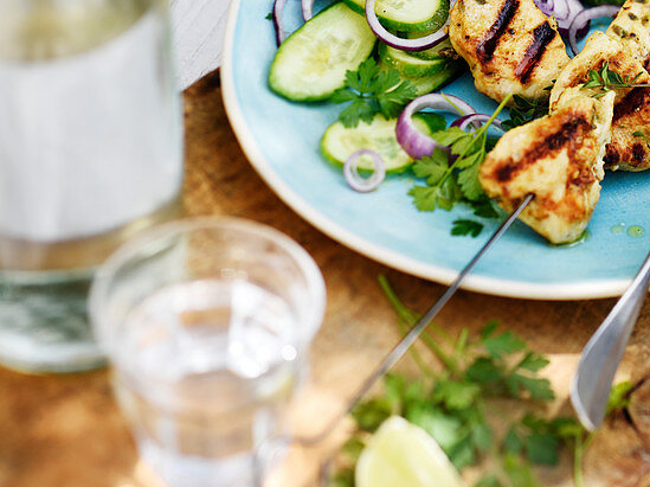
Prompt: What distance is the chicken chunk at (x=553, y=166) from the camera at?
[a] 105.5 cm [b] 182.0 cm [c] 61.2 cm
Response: c

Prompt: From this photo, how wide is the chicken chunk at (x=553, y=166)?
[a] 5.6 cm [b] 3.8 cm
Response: b

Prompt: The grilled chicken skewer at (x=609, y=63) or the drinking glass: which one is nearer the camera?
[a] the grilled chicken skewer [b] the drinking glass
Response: b

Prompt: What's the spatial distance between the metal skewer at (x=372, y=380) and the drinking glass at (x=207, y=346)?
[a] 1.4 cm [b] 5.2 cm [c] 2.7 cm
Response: b

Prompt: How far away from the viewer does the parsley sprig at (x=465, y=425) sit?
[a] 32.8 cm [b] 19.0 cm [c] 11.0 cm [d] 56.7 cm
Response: d

